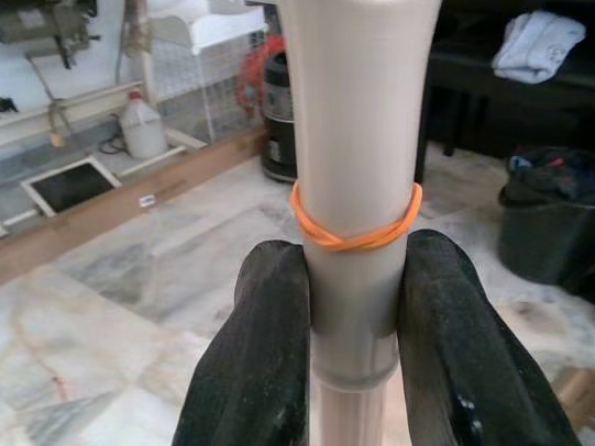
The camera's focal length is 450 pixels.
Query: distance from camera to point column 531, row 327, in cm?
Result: The camera is 98 cm from point column 531, row 327.
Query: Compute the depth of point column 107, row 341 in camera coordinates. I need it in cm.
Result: It's about 106 cm away.
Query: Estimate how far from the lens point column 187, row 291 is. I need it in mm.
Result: It's 1167 mm away.
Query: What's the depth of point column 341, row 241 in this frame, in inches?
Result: That's 3 in.
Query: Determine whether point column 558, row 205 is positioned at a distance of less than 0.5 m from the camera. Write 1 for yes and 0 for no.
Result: 0
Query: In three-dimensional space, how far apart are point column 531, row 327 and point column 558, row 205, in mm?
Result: Around 281 mm, point to point.
